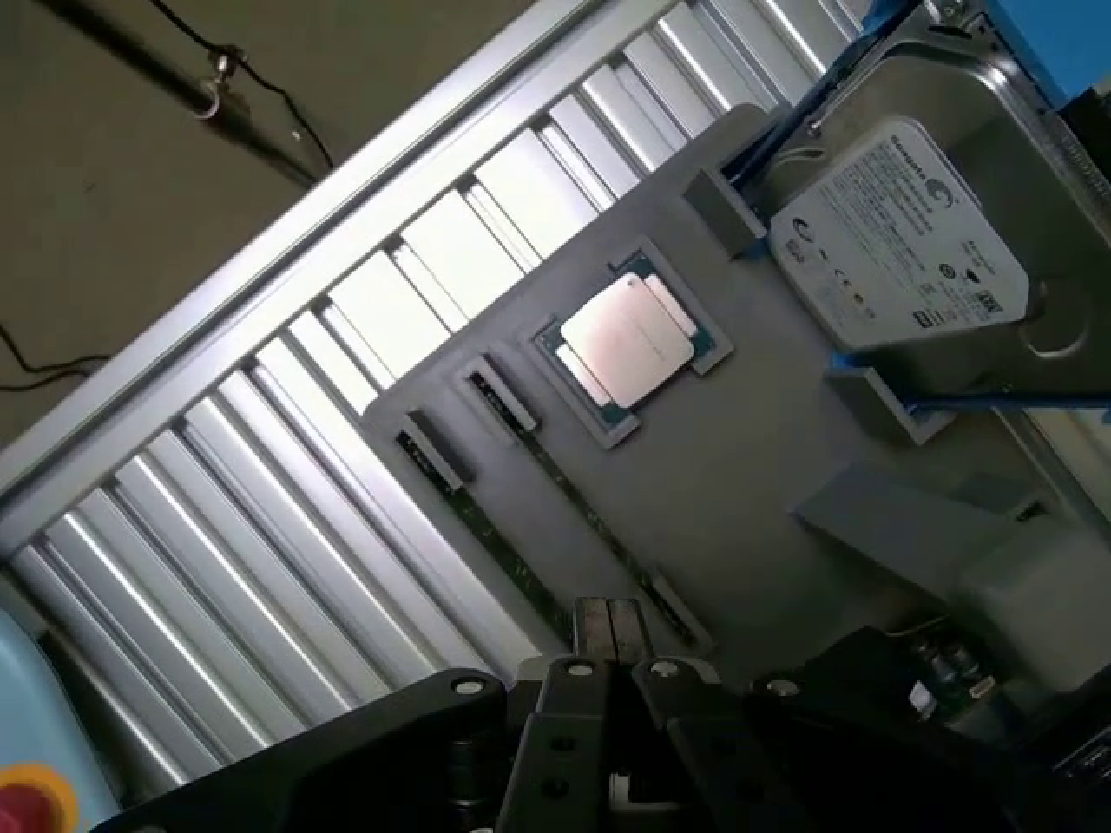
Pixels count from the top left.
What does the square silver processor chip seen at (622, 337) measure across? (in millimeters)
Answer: 48 mm
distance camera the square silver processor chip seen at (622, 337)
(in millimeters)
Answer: 263 mm
